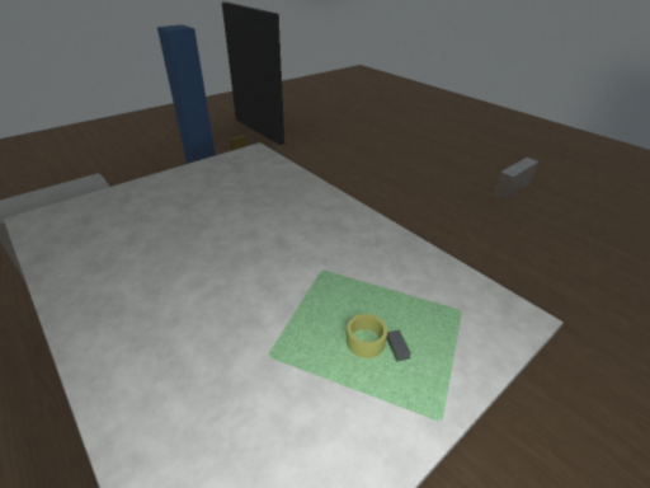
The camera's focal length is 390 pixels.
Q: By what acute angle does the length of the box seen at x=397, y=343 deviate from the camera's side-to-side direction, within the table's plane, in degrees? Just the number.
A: 77
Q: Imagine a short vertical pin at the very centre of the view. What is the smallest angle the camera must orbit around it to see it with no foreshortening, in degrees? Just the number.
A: 38
